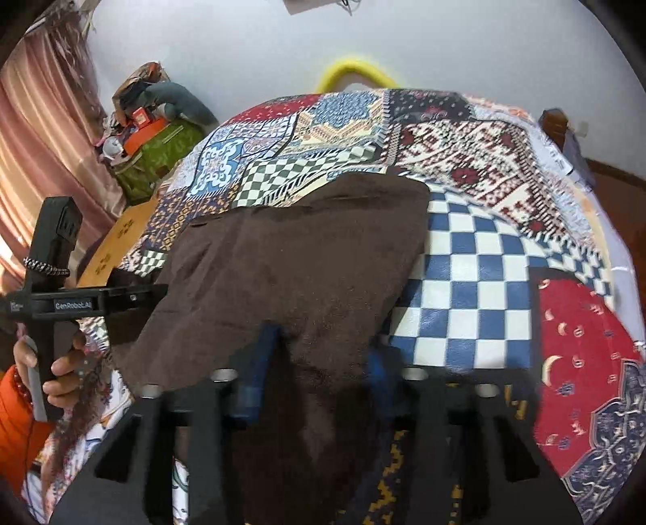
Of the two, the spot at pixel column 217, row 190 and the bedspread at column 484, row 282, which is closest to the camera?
The bedspread at column 484, row 282
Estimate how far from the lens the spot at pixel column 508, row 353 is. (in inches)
3.2 in
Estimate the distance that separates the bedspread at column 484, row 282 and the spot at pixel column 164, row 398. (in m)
0.146 m
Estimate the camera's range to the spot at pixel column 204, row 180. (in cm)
43.8 cm
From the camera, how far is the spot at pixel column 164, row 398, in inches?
2.6 in
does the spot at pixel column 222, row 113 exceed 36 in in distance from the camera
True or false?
True
